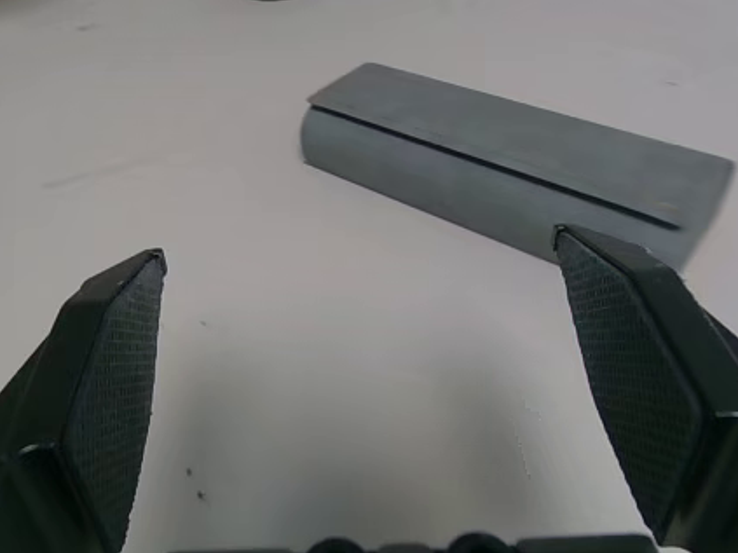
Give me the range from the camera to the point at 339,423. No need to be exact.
About 0.20 meters from the camera.
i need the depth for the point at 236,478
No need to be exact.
Somewhere near 0.19 meters.
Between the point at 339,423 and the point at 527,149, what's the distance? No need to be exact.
About 0.11 meters, straight-line.
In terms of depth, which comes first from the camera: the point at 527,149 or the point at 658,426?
The point at 658,426, I think.
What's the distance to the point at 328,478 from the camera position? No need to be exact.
Estimated at 0.19 meters.
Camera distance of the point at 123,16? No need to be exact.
Somewhere near 0.40 meters.
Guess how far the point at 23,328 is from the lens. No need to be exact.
Somewhere near 0.22 meters.
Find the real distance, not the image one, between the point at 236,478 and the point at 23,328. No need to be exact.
That's roughly 0.10 meters.
